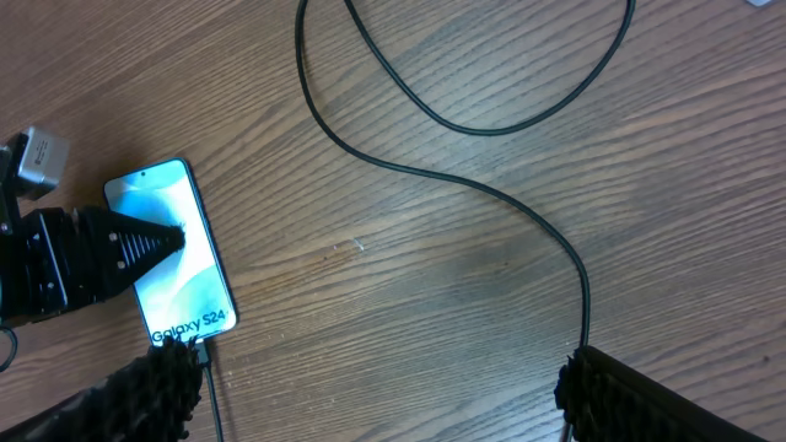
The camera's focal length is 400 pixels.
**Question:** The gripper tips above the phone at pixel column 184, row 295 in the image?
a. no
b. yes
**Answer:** a.

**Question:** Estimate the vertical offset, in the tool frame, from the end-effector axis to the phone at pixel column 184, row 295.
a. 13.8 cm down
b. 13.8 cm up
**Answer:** a.

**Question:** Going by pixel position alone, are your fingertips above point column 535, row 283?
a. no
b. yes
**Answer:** a.

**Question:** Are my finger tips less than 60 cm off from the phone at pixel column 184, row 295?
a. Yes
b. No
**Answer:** a.

